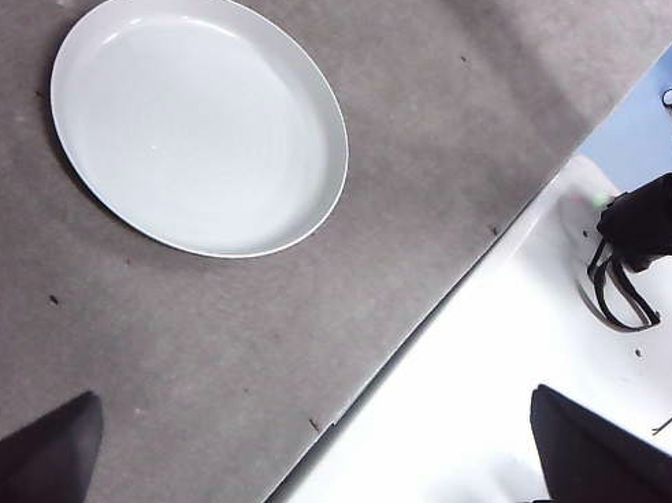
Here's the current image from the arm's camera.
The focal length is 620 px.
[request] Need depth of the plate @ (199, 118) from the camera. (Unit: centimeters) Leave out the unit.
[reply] 39.4
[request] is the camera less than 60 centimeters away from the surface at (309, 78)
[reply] yes
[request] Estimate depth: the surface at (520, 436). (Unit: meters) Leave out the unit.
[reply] 0.432
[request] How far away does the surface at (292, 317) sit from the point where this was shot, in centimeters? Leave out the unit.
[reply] 38.0
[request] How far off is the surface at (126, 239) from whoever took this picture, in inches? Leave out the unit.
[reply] 13.7
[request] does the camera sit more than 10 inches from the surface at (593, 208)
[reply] yes
